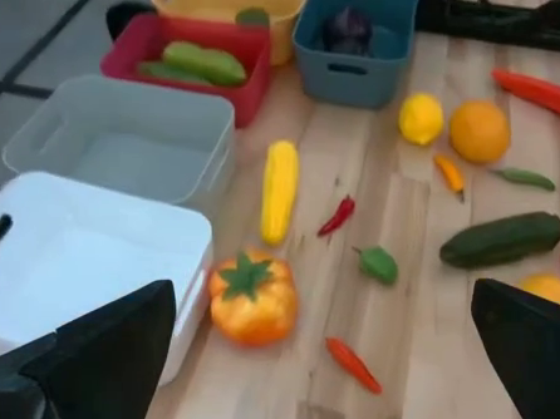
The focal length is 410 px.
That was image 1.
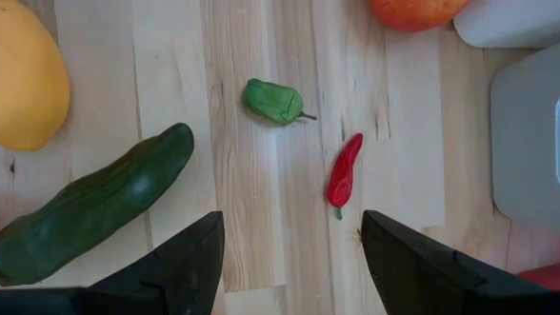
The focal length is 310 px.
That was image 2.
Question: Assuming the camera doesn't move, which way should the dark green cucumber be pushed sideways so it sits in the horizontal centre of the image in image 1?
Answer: Left

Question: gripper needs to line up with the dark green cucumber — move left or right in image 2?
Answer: Left

